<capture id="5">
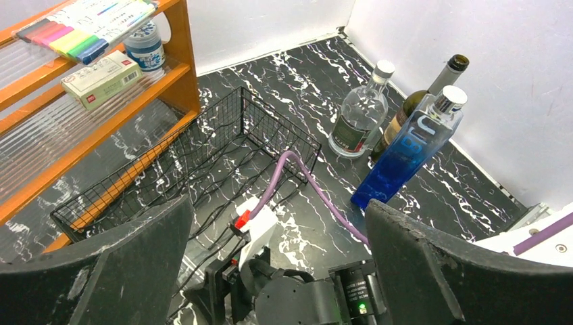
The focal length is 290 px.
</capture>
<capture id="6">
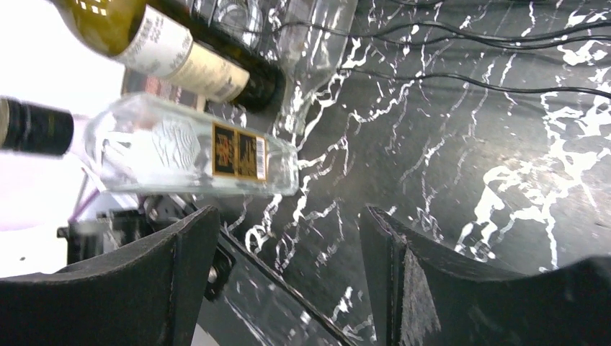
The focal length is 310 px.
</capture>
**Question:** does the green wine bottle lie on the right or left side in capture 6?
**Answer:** Left.

